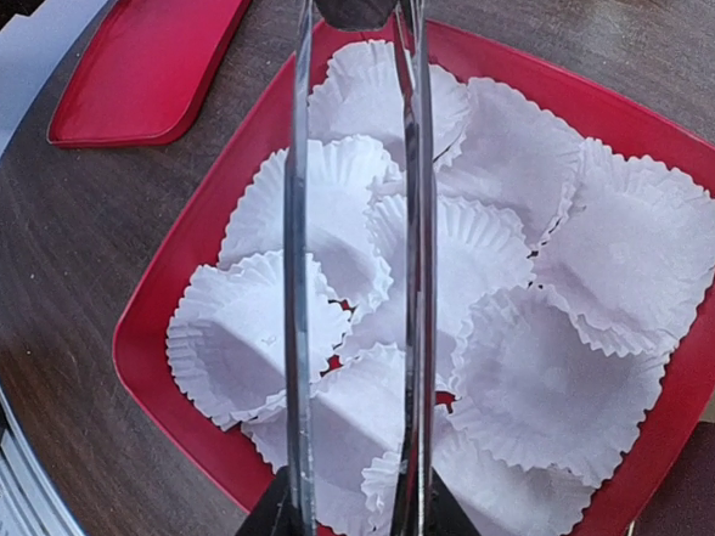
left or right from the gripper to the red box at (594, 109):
right
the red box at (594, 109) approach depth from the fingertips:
75 mm
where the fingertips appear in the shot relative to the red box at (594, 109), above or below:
below
